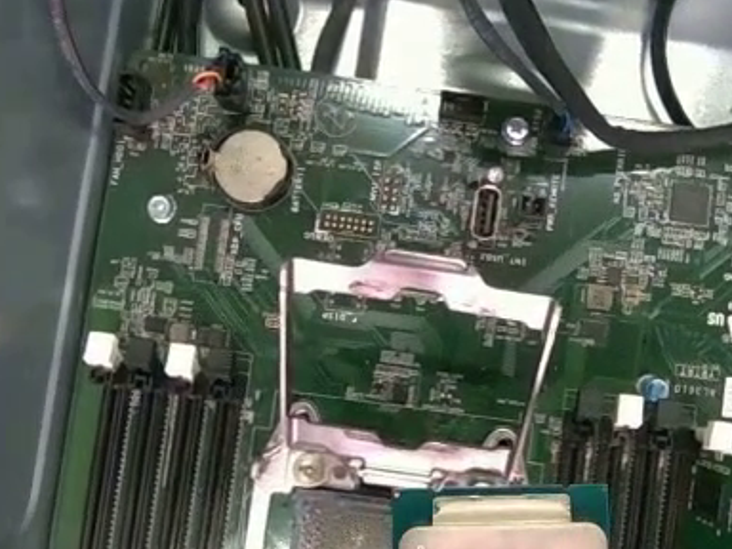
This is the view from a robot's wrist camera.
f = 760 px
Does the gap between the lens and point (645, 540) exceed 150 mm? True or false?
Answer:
true
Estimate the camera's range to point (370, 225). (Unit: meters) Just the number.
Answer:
0.213
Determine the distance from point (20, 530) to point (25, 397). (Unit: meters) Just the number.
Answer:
0.035
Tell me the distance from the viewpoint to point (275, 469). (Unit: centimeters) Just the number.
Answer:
20.4
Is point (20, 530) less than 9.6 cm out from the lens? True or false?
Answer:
false
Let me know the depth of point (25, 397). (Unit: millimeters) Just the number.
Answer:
197
